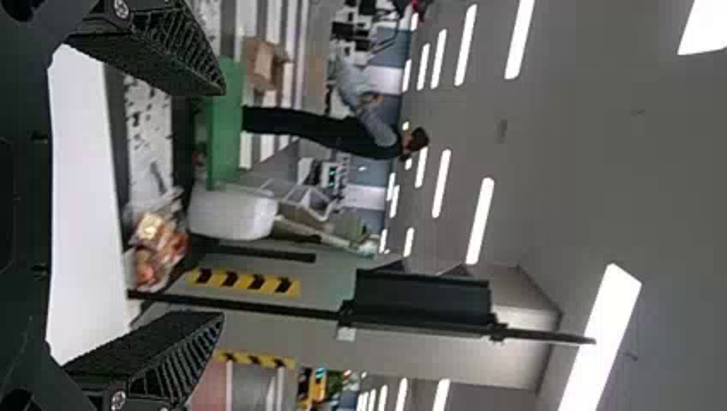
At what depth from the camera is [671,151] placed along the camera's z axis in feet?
6.262

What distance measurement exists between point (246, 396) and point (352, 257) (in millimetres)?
2924

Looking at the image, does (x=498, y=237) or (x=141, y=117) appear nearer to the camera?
(x=141, y=117)

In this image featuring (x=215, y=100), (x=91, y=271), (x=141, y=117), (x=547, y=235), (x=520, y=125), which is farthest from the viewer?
(x=520, y=125)

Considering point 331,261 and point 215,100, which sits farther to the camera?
point 331,261

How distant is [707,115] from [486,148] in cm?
301.0

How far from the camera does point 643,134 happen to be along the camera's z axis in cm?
210.6

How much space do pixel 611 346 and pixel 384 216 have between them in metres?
10.950

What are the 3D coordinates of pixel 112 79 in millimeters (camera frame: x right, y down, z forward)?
(-1105, -548, 1620)

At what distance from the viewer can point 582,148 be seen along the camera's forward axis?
2683 millimetres

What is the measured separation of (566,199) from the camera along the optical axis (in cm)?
280.3

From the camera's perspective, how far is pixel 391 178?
12.880 m

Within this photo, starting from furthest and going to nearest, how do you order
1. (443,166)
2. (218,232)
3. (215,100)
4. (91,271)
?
(443,166)
(218,232)
(215,100)
(91,271)

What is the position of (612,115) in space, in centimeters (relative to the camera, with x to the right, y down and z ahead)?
(161.5, -57.5, 238.9)

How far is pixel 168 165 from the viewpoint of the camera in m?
2.200

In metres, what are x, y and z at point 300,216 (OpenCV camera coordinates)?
(-0.555, 0.112, 3.294)

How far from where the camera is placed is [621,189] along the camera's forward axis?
2.232 meters

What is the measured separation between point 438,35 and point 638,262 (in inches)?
304.28

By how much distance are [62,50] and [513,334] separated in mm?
1988

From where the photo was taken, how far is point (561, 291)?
273.8 cm

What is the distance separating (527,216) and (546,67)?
4.516 feet

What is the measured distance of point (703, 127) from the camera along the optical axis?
1743 millimetres

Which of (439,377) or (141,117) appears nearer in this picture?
(141,117)
